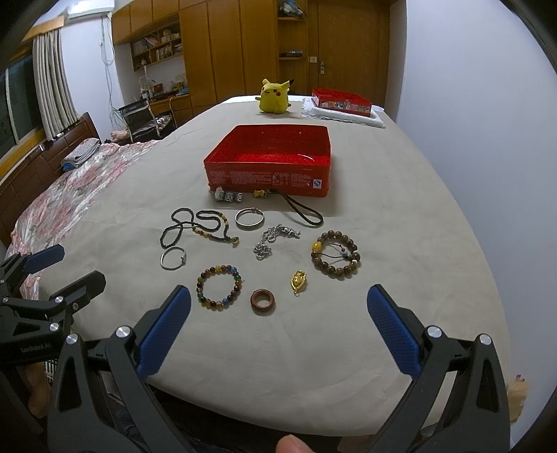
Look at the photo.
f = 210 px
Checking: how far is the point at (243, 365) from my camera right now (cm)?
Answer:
19.7 centimetres.
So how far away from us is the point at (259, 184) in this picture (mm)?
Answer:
403 millimetres.
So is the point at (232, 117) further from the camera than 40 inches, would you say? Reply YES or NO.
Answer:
NO.
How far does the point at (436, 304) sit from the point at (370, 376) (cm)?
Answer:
14.4 centimetres.
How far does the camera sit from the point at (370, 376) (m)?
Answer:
0.179 metres.
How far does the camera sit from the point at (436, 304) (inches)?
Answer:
9.0 inches.
